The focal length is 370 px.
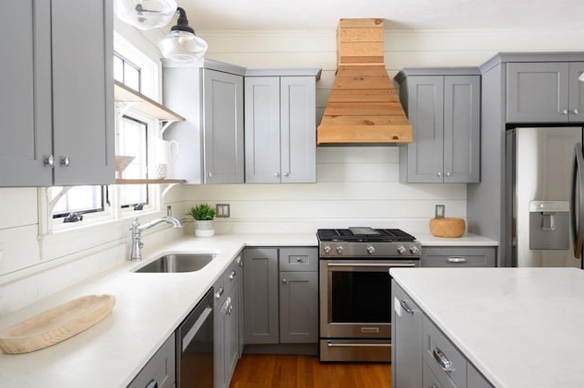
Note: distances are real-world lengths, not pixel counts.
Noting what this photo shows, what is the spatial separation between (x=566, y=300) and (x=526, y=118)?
1.96 metres

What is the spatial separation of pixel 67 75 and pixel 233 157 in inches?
78.5

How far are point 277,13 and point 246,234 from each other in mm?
1937

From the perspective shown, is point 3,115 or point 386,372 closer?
point 3,115

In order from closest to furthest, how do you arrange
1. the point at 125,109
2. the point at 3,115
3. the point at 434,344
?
the point at 3,115 → the point at 434,344 → the point at 125,109

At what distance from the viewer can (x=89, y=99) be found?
4.21ft

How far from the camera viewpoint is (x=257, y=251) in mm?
2962

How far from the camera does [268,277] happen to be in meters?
2.95

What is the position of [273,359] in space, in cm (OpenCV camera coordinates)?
(-15, 132, 296)

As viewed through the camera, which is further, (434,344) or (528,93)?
(528,93)

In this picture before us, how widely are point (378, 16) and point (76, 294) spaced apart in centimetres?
297

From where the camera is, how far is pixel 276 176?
10.5 feet

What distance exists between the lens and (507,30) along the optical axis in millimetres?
3446

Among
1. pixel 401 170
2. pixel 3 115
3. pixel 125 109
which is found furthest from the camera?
pixel 401 170

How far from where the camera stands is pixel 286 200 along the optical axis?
3.54 m

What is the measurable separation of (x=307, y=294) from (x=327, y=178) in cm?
113

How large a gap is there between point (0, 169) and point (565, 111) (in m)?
3.46

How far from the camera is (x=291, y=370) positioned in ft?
9.15

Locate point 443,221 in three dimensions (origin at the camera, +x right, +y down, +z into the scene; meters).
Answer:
(1.29, 0.24, 3.17)

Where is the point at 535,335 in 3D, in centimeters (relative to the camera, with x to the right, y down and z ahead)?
(68, 40, 104)

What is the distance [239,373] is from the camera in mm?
2728

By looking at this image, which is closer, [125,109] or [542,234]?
[125,109]

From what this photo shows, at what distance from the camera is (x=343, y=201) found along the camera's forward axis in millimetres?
3544
